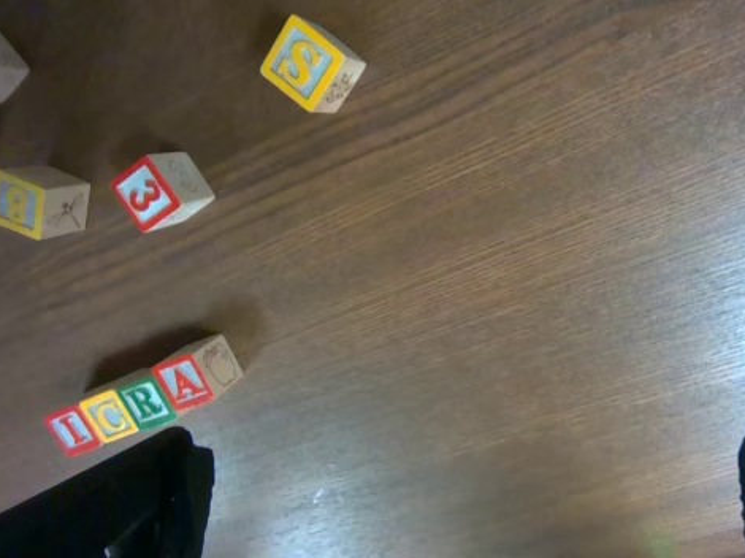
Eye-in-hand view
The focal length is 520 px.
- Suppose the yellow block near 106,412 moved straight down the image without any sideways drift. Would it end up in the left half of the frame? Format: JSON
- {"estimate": "yes"}
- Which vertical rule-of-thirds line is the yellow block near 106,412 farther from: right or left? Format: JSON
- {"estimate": "right"}
